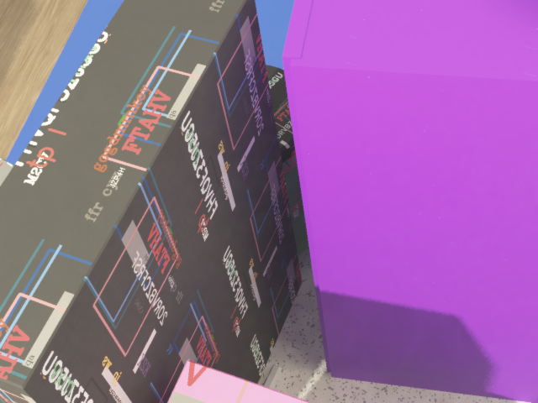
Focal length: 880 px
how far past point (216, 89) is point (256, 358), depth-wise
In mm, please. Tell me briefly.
Estimated 191 mm.
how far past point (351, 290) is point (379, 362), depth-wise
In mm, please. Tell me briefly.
Estimated 79 mm.
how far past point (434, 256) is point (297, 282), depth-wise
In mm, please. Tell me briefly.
Estimated 190 mm.
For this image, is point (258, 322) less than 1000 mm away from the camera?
yes
